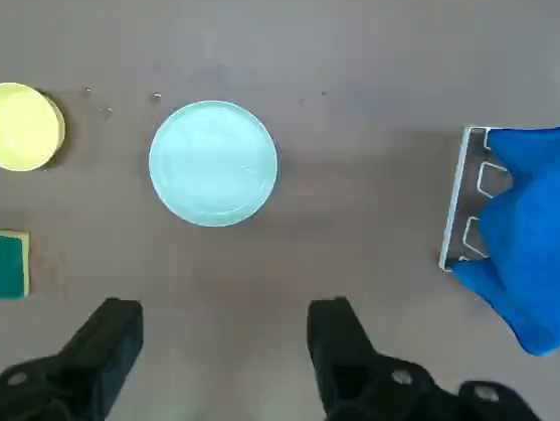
| the pale blue-green IKEA plate width (real) | 7.3 inches. |
